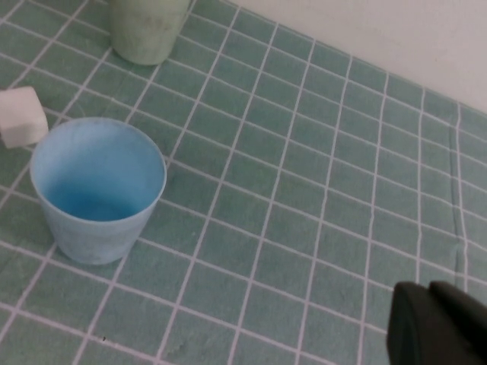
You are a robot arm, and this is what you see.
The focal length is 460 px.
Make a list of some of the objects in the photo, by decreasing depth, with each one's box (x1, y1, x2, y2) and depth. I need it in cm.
1. white block: [0, 87, 49, 148]; 35.3 cm
2. light blue cup: [30, 118, 167, 265]; 34.0 cm

